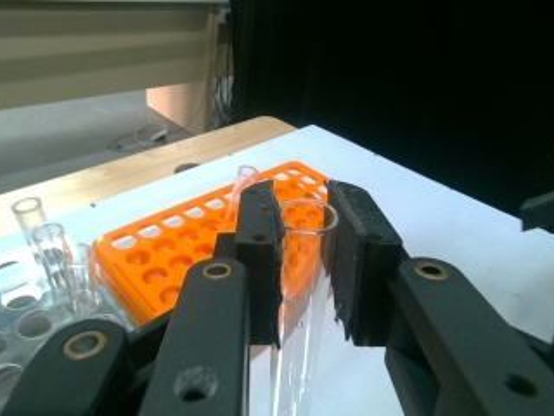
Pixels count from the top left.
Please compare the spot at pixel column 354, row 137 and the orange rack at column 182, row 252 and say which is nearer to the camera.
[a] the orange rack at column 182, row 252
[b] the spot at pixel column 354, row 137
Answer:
[a]
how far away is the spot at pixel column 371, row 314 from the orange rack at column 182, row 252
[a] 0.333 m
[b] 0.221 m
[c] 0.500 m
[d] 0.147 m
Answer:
[b]
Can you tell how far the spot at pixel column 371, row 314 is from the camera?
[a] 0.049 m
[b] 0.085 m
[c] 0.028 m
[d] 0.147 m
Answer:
[b]
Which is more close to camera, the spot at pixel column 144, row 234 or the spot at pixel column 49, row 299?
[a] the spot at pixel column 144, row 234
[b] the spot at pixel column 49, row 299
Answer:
[b]
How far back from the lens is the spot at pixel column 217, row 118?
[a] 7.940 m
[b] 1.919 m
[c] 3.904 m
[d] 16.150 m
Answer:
[b]
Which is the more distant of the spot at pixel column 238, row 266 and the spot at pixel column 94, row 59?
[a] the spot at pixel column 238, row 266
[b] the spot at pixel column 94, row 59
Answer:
[b]
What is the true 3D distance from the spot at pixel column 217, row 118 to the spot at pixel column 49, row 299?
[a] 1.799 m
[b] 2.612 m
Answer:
[a]
